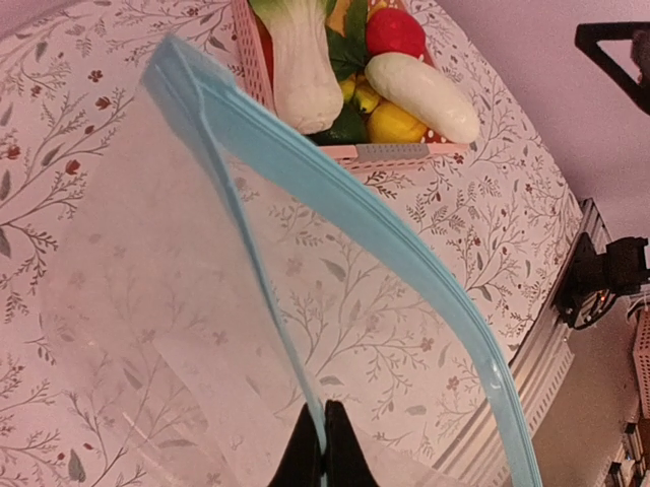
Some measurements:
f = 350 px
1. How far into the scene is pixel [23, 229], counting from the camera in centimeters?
approx. 23.1 centimeters
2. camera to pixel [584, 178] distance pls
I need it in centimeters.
approx. 58.4 centimeters
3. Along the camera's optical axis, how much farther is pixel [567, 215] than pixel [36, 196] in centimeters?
approx. 28.8 centimeters
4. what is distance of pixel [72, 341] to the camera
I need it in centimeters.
approx. 23.0 centimeters
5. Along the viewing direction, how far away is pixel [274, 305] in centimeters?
approx. 30.5 centimeters
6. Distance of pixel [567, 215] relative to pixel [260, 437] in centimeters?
approx. 61.1 centimeters
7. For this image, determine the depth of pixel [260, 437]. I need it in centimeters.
approx. 26.9 centimeters
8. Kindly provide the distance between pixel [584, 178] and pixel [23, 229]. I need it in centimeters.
approx. 90.7 centimeters
